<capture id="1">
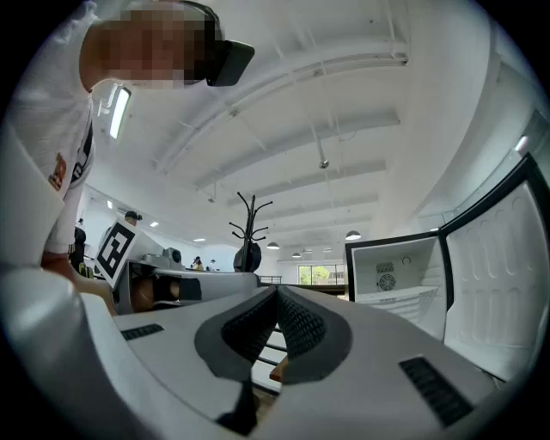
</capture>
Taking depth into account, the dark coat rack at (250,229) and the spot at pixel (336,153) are 3.1 m apart.
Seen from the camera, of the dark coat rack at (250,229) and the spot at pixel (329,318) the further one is the dark coat rack at (250,229).
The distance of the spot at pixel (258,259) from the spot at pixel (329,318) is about 1.1 m.
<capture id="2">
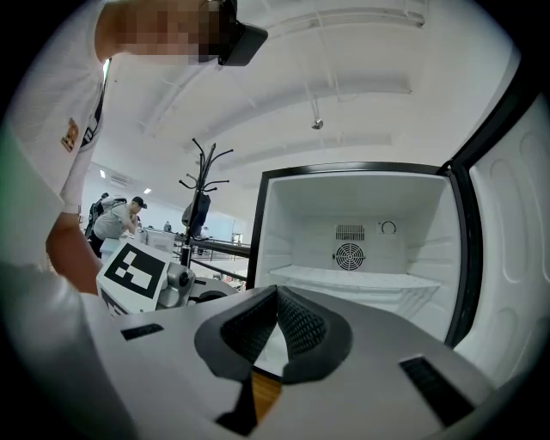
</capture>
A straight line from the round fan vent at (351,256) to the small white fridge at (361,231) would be 0.1 m long.
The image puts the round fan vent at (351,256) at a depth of 0.4 m.
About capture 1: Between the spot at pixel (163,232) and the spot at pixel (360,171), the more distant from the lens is the spot at pixel (163,232).
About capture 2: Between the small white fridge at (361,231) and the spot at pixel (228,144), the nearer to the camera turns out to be the small white fridge at (361,231).
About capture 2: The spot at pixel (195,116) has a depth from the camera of 2.5 m.
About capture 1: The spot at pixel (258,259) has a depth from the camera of 1.1 m.
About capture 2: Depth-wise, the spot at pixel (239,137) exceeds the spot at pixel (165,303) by 3.2 m.
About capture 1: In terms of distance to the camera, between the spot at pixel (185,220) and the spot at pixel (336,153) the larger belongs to the spot at pixel (185,220).
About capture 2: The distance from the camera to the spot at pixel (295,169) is 0.3 m.
